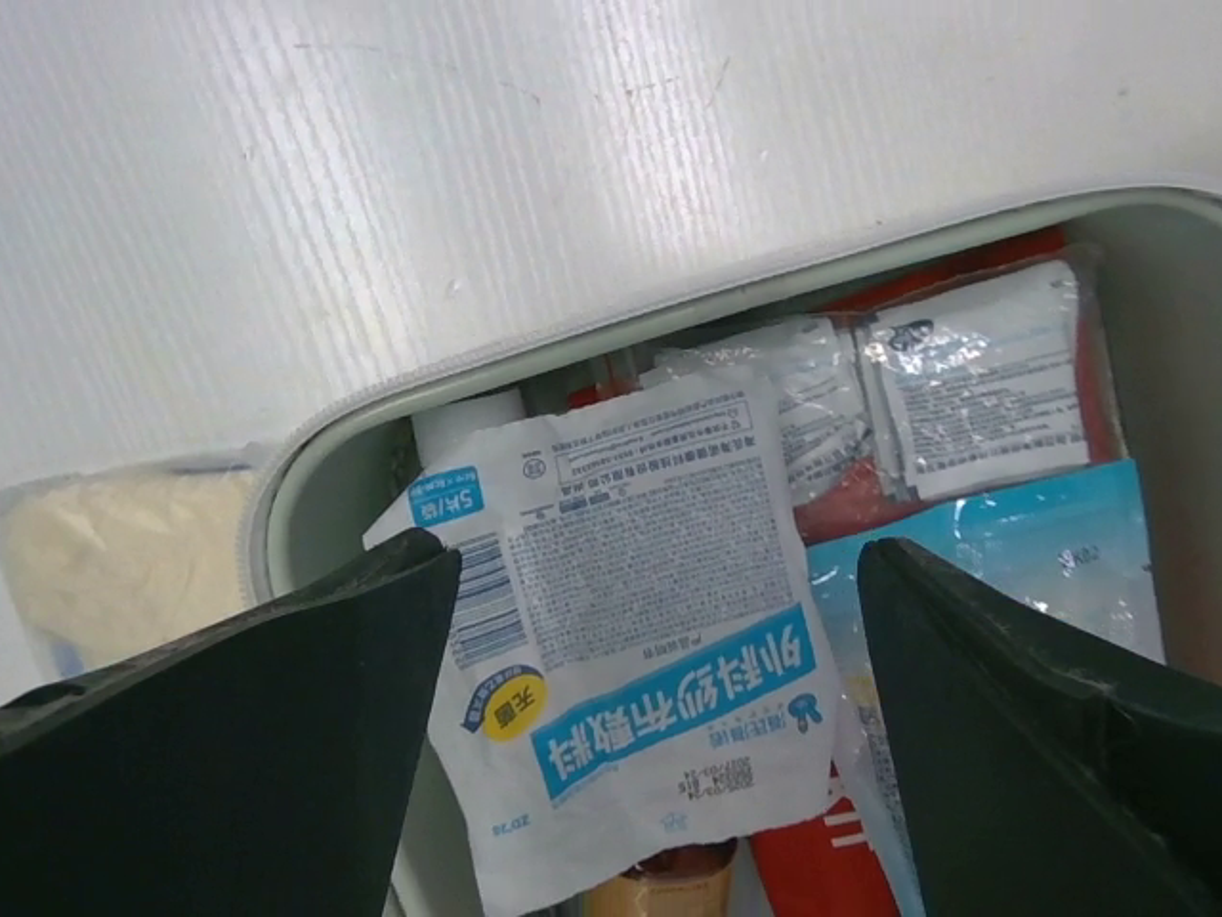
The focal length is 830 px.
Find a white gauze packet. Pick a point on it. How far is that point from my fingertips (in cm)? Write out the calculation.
Where the fingertips would meet: at (653, 555), depth ≈ 14.9 cm
White gauze packet: at (636, 698), depth ≈ 19.3 cm
Ahead = object depth - fingertip depth = 19.3 - 14.9 = 4.4 cm
Right of the fingertips ≈ -0.5 cm
Down from the fingertips ≈ 3.9 cm
Total distance = √(ahead² + right² + down²) = √(4.4² + (-0.5)² + 3.9²) = 5.9 cm
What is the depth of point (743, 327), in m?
0.206
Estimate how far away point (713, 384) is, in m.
0.189
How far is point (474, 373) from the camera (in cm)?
16.2
